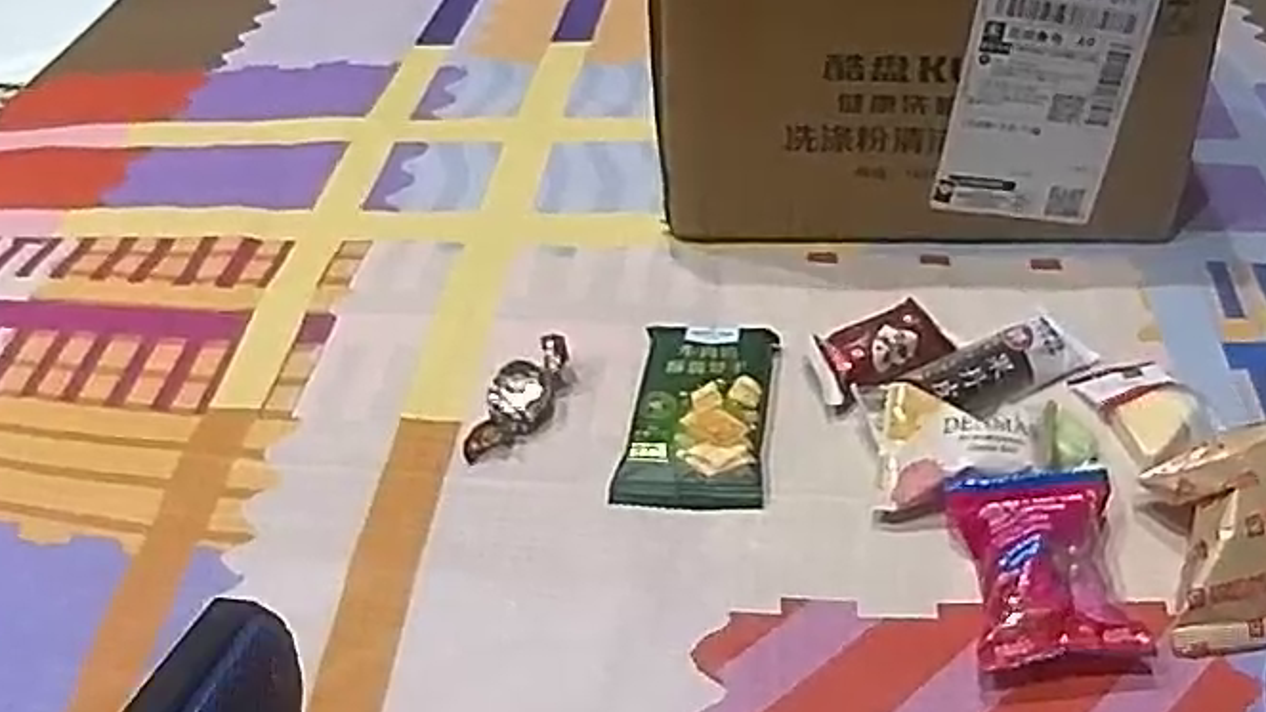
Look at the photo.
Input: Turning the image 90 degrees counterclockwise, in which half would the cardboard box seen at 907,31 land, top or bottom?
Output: Top
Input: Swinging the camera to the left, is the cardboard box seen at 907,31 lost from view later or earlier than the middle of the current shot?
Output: Earlier
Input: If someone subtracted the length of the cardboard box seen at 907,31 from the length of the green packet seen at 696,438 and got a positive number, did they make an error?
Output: Yes
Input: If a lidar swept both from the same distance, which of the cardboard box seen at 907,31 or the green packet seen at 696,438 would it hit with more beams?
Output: The cardboard box
